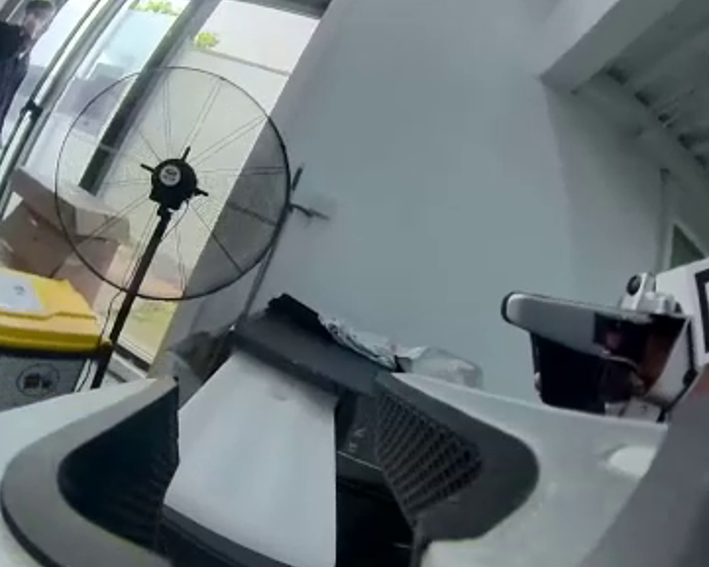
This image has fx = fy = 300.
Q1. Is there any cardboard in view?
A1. Yes, there is some brown cardboard near the window on the left.

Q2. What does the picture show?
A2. A tilted view past a gripper's jaws of an indoor space with large windows, pale walls, a round fan on a stand, cardboard and a yellow-lidded bin.

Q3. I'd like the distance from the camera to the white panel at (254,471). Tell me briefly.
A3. Roughly 0.25 m from the viewpoint.

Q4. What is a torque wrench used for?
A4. It is used to tighten bolts or nuts to a set amount of turning force.

